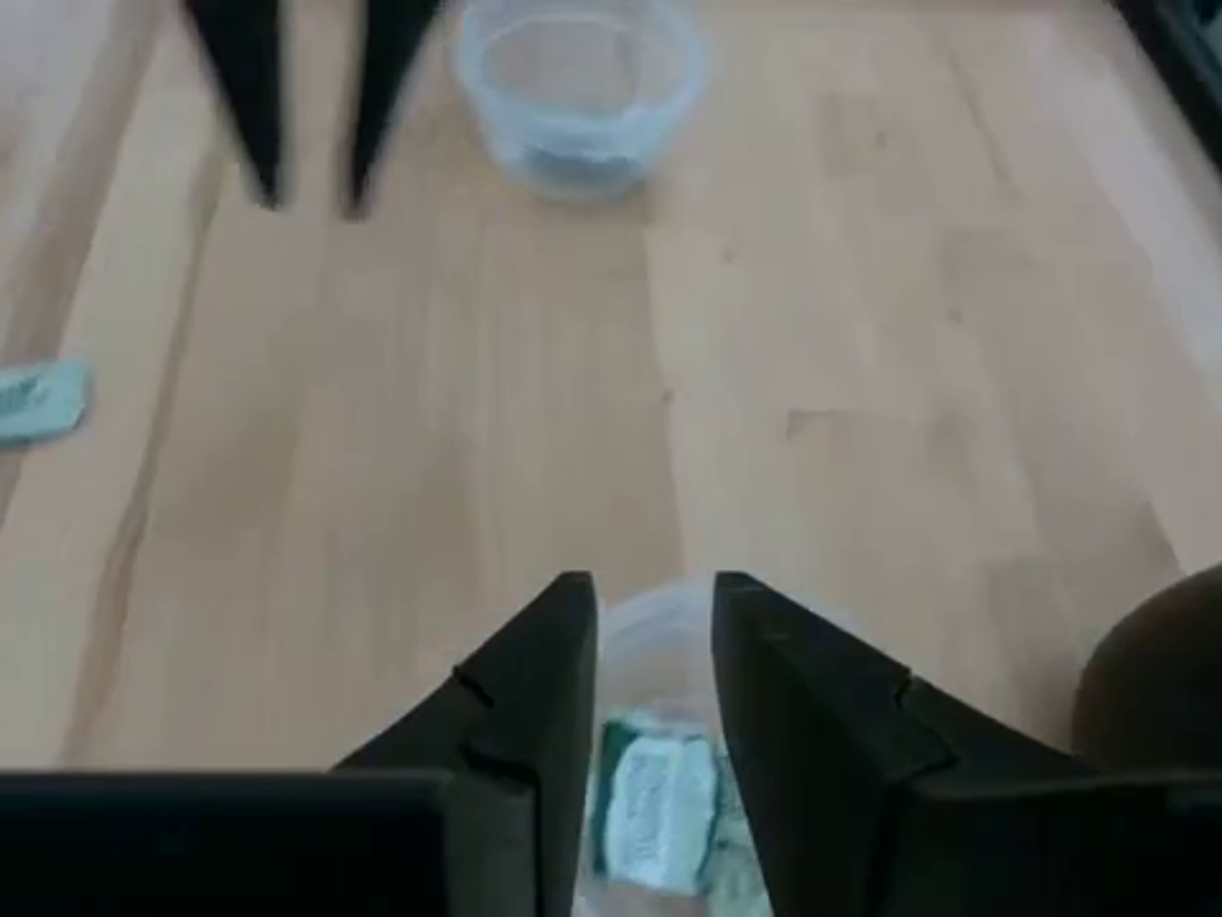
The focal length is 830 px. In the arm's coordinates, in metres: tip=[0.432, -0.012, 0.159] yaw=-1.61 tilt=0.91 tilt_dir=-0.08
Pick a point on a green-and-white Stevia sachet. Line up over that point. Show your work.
Green-and-white Stevia sachet: pixel (658, 762)
Going straight down, the gripper lands at: (578, 811)
Gap right in the picture ≈ 0.022 m
Gap up in the picture ≈ 0.011 m
Picture right, in the arm's axes = (cos(yaw), sin(yaw)) = (cos(-1.61), sin(-1.61)) = (-0.039, -0.999)
Picture up, in the arm's axes = (-sin(yaw), cos(yaw)) = (0.999, -0.039)
Move = gap right × picture right + gap up × picture up = 0.022 × (-0.039, -0.999) + 0.011 × (0.999, -0.039) = (0.010, -0.022) m
Goal = tip + move = (0.432, -0.012) + (0.010, -0.022) = (0.442, -0.034) m
Distance to move = √(0.010² + (-0.022)²) = 0.024 m
Lined up before moving (within 0.02 m)? 0.024 ≥ 0.02, so no
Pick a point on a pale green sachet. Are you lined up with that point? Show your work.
Pale green sachet: pixel (14, 406)
Going straight down, the gripper lands at: (578, 811)
Gap right in the picture ≈ -0.207 m
Gap up in the picture ≈ 0.135 m
Picture right, in the arm's axes = (cos(yaw), sin(yaw)) = (cos(-1.61), sin(-1.61)) = (-0.039, -0.999)
Picture up, in the arm's axes = (-sin(yaw), cos(yaw)) = (0.999, -0.039)
Move = gap right × picture right + gap up × picture up = -0.207 × (-0.039, -0.999) + 0.135 × (0.999, -0.039) = (0.143, 0.202) m
Goal = tip + move = (0.432, -0.012) + (0.143, 0.202) = (0.575, 0.190) m
Distance to move = √(0.143² + 0.202²) = 0.247 m
Lined up (within 0.02 m)? 0.247 ≥ 0.02, so no
